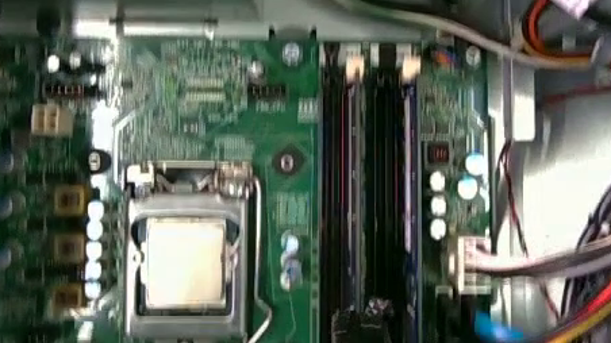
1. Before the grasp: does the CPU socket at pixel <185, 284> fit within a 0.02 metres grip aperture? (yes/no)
No.
